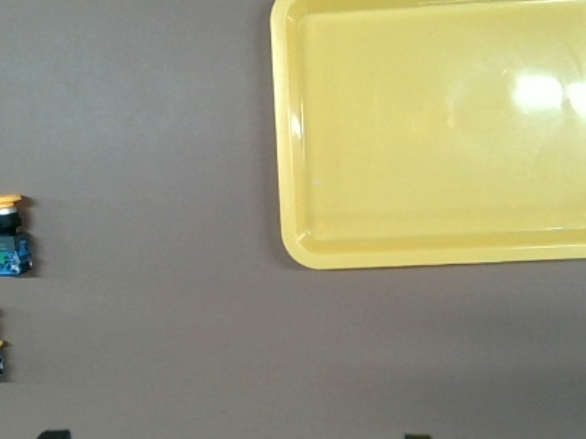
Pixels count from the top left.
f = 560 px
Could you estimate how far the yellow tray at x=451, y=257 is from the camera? Approximately 52.9 centimeters.
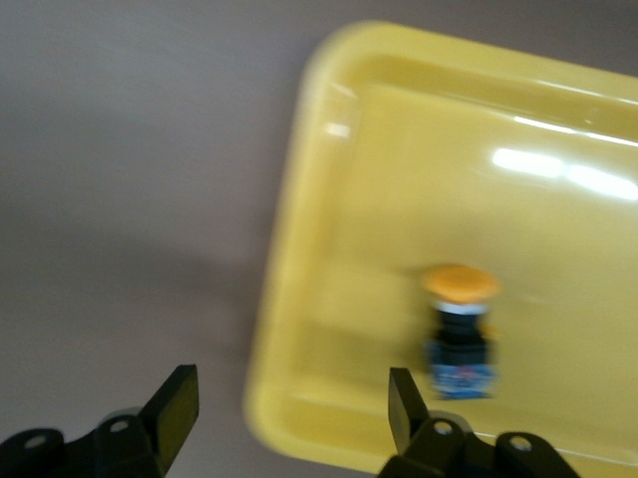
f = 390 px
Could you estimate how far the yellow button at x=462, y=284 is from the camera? Approximately 22.7 centimeters.
